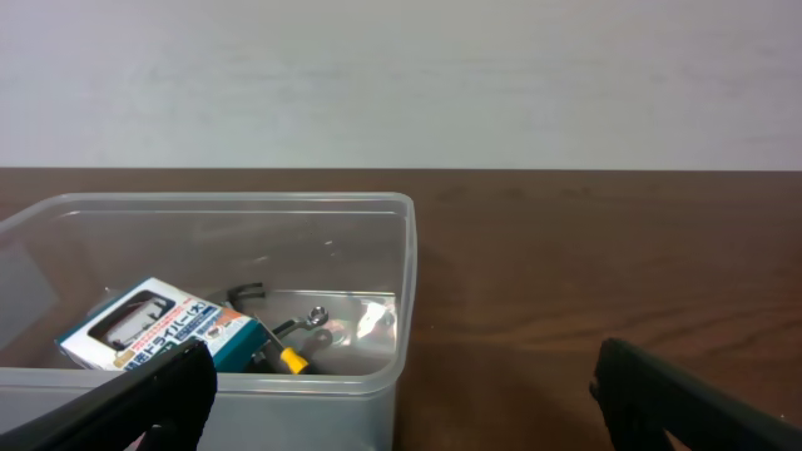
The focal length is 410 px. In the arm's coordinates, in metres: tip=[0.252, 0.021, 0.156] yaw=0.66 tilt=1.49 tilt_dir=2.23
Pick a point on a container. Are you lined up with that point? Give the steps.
Container: pixel (318, 244)
Where the gripper would land if lowered vertically: below the image
Offset right in the image ≈ -0.076 m
Offset up in the image ≈ 0.239 m
Image right, in the arm's axes = (cos(yaw), sin(yaw)) = (cos(0.66), sin(0.66)) = (0.790, 0.613)
Image up, in the arm's axes = (-sin(yaw), cos(yaw)) = (-0.613, 0.790)
Move = offset right · image right + offset up · image up = -0.076 · (0.790, 0.613) + 0.239 · (-0.613, 0.790) = (-0.207, 0.142) m
Target = tip + move = (0.252, 0.021) + (-0.207, 0.142) = (0.045, 0.163) m
Distance to move = √((-0.207)² + 0.142²) = 0.251 m
Lined up (within 0.02 m)? 0.251 ≥ 0.02, so no
